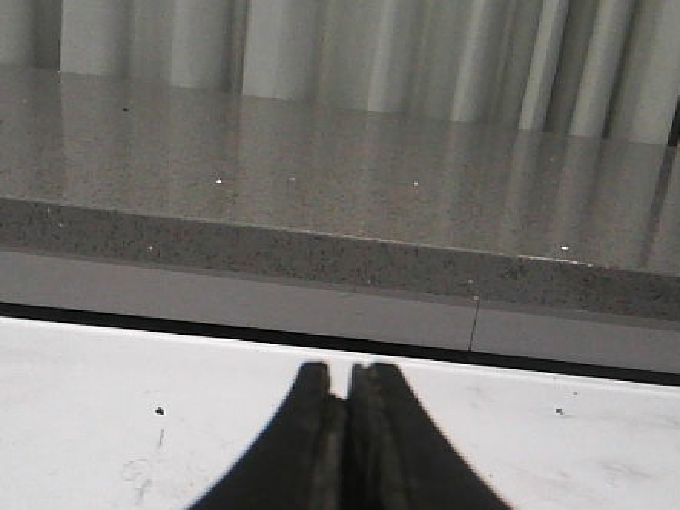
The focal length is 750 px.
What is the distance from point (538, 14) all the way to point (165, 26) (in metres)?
0.556

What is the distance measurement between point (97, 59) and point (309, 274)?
70.4 cm

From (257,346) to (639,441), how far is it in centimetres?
28.7

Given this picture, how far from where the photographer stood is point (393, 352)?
2.001 ft

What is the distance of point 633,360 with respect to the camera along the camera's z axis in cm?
60.4

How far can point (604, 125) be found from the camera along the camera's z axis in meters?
1.194

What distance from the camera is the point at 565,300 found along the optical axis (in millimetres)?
581

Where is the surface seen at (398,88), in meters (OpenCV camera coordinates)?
(0.090, -0.257, 1.158)

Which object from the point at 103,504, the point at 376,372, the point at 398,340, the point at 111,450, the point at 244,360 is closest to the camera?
the point at 376,372

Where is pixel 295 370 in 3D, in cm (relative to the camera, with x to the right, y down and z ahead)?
(-3.3, 8.6, 55.8)

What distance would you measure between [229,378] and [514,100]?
2.610ft

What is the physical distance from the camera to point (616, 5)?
110.9cm

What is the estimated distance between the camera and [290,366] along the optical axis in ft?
1.860

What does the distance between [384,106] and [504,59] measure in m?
0.199

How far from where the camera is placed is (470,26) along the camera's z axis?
1114mm

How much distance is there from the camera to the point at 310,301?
594mm

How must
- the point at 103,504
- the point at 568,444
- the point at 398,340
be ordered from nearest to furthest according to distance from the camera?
the point at 103,504 → the point at 568,444 → the point at 398,340

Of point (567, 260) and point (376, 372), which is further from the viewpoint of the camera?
point (567, 260)

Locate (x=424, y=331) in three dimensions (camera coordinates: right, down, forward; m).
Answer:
(0.068, 0.061, 0.602)

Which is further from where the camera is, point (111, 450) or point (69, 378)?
point (69, 378)

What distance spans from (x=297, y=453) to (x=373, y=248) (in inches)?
19.01

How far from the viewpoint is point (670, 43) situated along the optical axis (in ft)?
3.681

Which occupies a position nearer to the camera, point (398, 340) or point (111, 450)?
point (111, 450)
